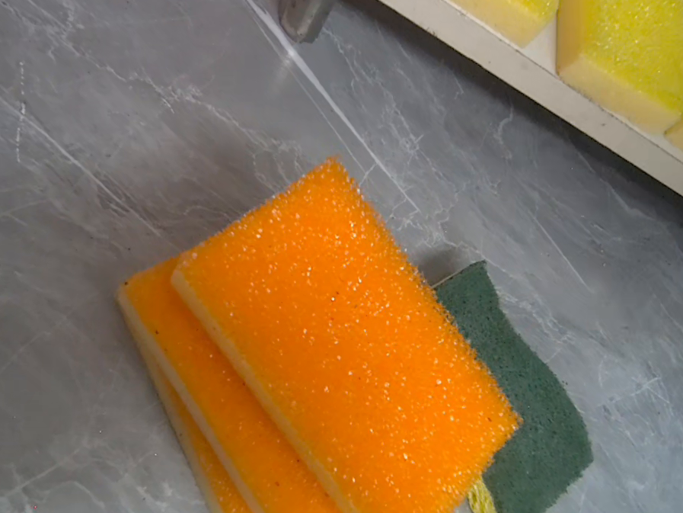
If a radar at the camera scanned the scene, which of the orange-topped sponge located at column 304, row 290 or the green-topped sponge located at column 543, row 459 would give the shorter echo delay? The orange-topped sponge.
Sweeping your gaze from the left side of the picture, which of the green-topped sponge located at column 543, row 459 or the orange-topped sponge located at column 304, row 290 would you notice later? The green-topped sponge.
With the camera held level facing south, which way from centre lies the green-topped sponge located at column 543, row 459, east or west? West.
